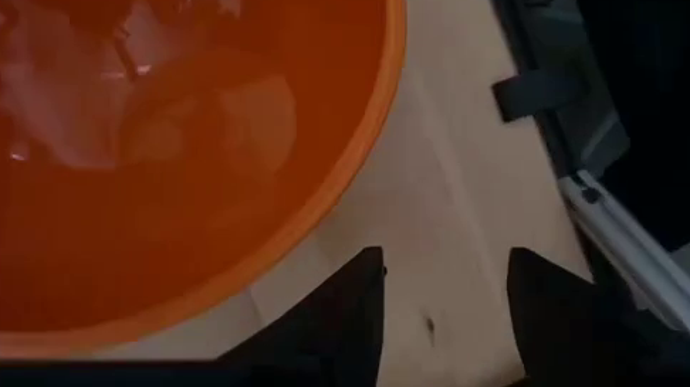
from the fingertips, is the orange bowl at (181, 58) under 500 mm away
yes
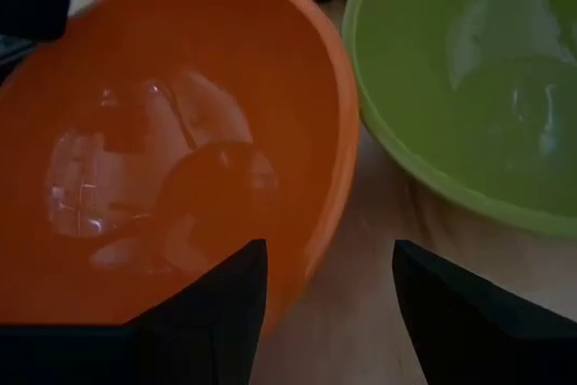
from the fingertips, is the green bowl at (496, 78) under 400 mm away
yes
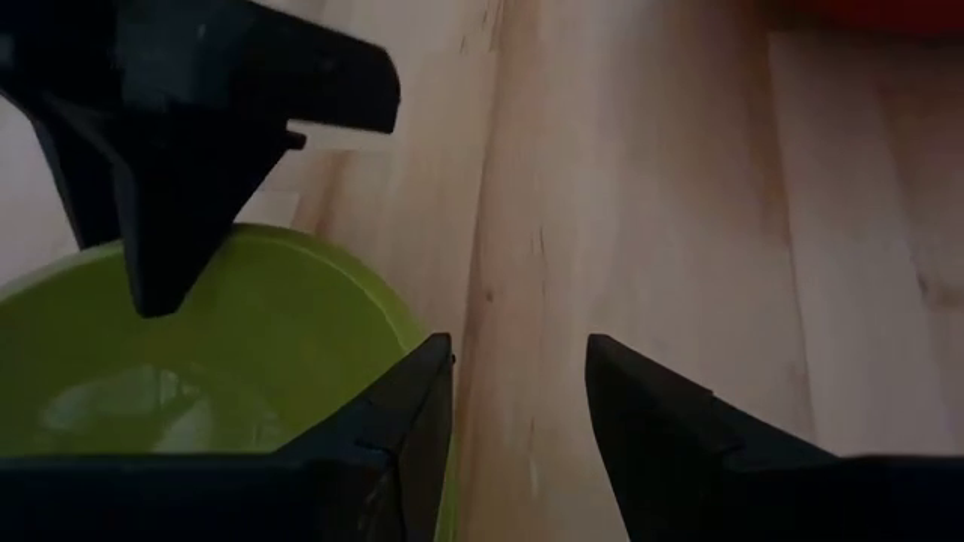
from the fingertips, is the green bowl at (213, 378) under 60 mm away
no
